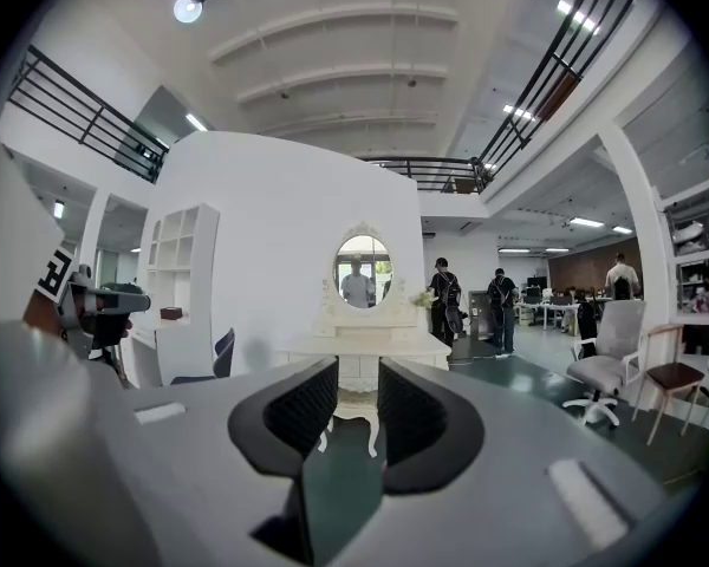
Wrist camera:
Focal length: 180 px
What's the 3D distance the surface at x=428, y=113 to the surface at x=358, y=415? Use m. Digits only.
6.03
What's the front-to-back distance from the surface at x=310, y=334 to the surface at x=221, y=325, relative to the camera? Use m. Digits only.
0.24
How far does the surface at x=323, y=154 lie from the point of view of this shot? Use m. Digits only.
1.41
